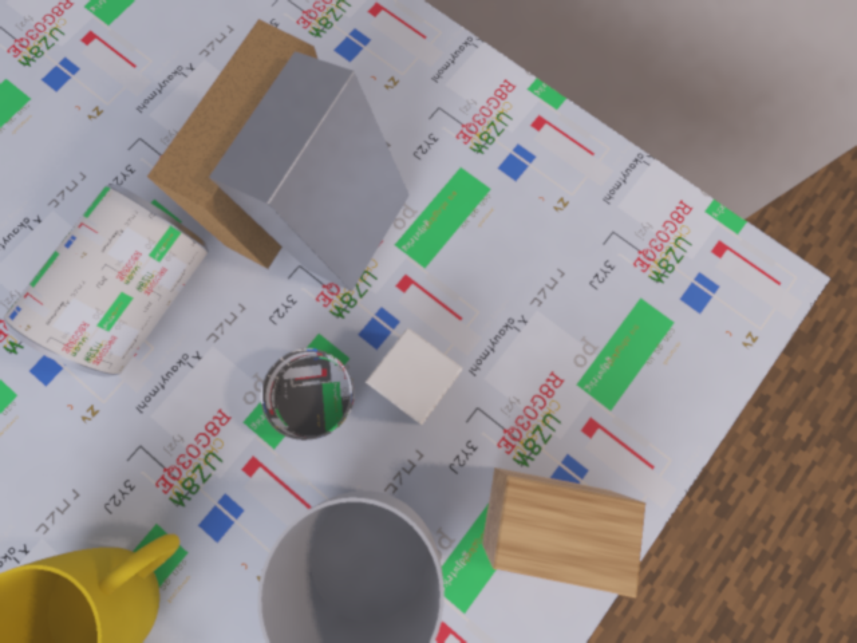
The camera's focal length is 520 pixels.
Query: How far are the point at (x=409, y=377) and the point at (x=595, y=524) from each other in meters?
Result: 0.14m.
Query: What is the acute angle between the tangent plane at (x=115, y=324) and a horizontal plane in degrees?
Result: 59 degrees.
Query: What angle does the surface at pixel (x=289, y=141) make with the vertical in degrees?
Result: 77 degrees.
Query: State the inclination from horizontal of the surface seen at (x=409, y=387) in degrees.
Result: 0 degrees.
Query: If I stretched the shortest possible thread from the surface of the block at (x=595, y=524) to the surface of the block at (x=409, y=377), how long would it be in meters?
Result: 0.06m.
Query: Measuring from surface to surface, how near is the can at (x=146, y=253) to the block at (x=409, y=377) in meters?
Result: 0.15m.
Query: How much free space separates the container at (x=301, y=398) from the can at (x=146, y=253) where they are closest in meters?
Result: 0.08m.
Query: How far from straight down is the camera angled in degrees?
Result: 11 degrees.
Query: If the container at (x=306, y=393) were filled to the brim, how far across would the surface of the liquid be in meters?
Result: 0.06m.
